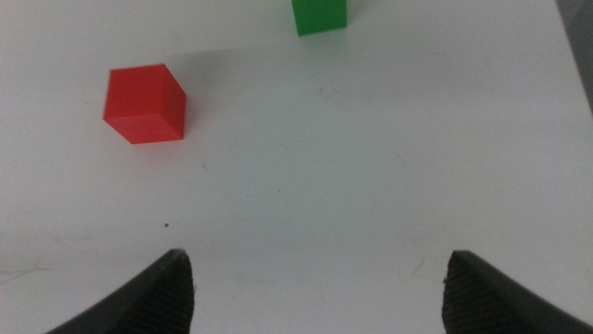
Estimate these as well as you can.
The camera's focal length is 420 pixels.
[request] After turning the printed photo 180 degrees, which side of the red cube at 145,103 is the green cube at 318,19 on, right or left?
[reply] left
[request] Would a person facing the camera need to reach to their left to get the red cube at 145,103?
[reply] no
